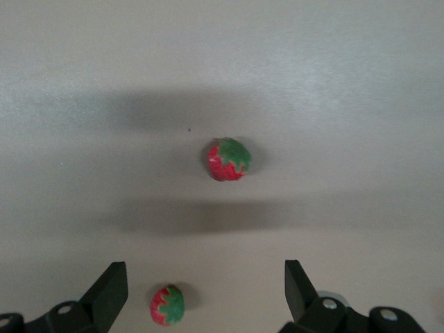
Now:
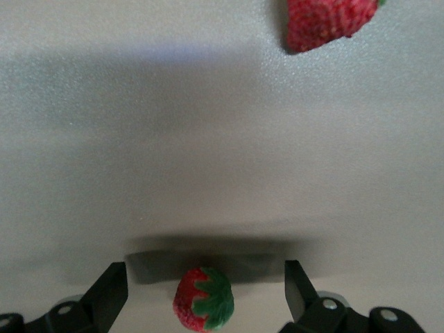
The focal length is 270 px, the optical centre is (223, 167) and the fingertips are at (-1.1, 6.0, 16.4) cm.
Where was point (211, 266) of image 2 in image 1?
[174, 287]
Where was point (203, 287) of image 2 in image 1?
[165, 299]
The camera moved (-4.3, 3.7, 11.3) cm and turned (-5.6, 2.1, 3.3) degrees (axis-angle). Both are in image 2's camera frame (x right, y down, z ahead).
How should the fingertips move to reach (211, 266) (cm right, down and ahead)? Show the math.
Same point in image 1: (174, 287)
Lens distortion: small
Without the rotation = (174, 287) rotated by (5.6, -2.1, -3.3) degrees = (172, 260)
Disparity in x = 172 - 211 = -39 px
Pixels from centre = 172 - 223 = -51 px
Depth = (focal length * move right - pixels from centre * move ahead) / disparity = (270 * (-4.3) - (-51) * 11.3) / (-39) = (-1161 - (-576.3)) / (-39) = -584.7 / (-39) = 15.0 cm
Right of the camera = (x - centre x) * depth / focal length = (211 - 223) * 15.0 / 270 = -0.7 cm
Down from the camera = (y - centre y) * depth / focal length = (266 - 167) * 15.0 / 270 = 5.5 cm
Offset = (right, down, depth) - fingertips = (-0.7, 5.5, 15.0) - (-1.1, 6.0, 16.4) = (0.4, -0.5, -1.4) cm
Would the fingertips close on that exact spot? yes
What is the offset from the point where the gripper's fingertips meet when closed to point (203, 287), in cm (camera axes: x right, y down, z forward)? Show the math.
Same point in image 1: (165, 299)
Lens distortion: small
Without the rotation = (165, 299) rotated by (5.6, -2.1, -3.3) degrees = (164, 272)
Disparity in x = 164 - 203 = -39 px
Pixels from centre = 164 - 223 = -59 px
Depth = (focal length * move right - pixels from centre * move ahead) / disparity = (270 * (-4.3) - (-59) * 11.3) / (-39) = (-1161 - (-666.7)) / (-39) = -494.3 / (-39) = 12.7 cm
Right of the camera = (x - centre x) * depth / focal length = (203 - 223) * 12.7 / 270 = -0.9 cm
Down from the camera = (y - centre y) * depth / focal length = (287 - 167) * 12.7 / 270 = 5.6 cm
Offset = (right, down, depth) - fingertips = (-0.9, 5.6, 12.7) - (-1.1, 6.0, 16.4) = (0.2, -0.4, -3.7) cm
Would the fingertips close on that exact spot? maybe
